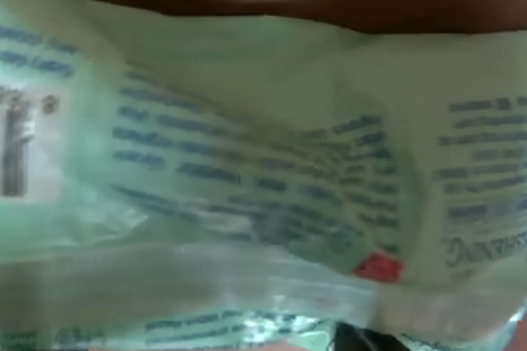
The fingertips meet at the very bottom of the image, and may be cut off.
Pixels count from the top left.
Query: If the hand keeps moving straight where it points, how far until the fingertips are level with the pale mint-green crinkly packet seen at (383,142)?
Result: The along-axis distance from the fingertips to the pale mint-green crinkly packet seen at (383,142) works out to 0.008 m.
Query: how much to move the arm left or right and up or down so it lines up with the pale mint-green crinkly packet seen at (383,142)
Result: The alignment correction needed for the pale mint-green crinkly packet seen at (383,142) in the gripper frame is 0.030 m to the right and 0.035 m up.
